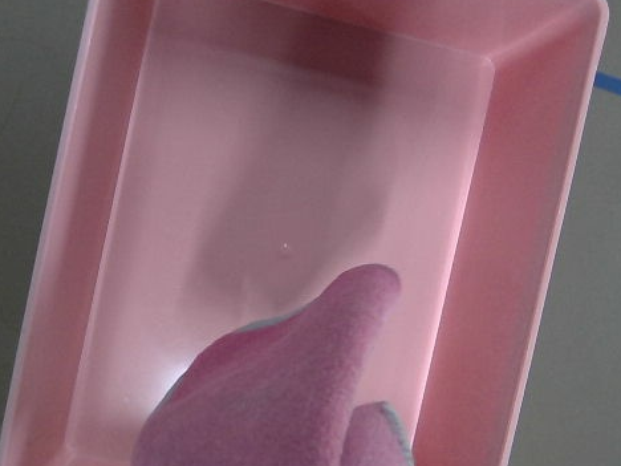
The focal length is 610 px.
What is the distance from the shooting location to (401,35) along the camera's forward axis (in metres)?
0.400

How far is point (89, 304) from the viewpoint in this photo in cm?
37.0

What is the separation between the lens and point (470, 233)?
0.395m

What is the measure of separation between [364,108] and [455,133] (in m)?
0.063

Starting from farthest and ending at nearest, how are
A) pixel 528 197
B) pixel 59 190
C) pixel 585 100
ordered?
pixel 528 197 > pixel 585 100 > pixel 59 190

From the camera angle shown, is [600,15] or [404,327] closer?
[600,15]

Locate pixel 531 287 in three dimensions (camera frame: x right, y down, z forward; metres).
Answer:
(0.114, 0.028, 0.319)

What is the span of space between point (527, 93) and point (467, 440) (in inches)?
7.99

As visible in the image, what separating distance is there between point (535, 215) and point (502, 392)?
95 mm

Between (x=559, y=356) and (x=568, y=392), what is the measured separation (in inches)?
1.03

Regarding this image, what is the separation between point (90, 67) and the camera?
0.282m

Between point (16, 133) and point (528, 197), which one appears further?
point (16, 133)

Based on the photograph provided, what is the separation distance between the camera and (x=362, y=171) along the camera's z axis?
1.304ft

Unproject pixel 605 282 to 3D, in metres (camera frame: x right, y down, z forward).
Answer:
(0.201, 0.034, 0.425)

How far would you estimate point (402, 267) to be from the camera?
1.318ft

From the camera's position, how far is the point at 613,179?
1.393 ft

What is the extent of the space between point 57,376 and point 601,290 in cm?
35.3

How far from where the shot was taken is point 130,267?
37.7 centimetres

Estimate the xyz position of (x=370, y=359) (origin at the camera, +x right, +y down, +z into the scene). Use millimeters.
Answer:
(39, 82, 399)

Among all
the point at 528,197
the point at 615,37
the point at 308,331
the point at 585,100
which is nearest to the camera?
the point at 308,331

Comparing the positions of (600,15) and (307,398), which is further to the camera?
(600,15)

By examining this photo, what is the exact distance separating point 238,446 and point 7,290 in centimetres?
22.0

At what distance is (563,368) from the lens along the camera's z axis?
0.420 meters
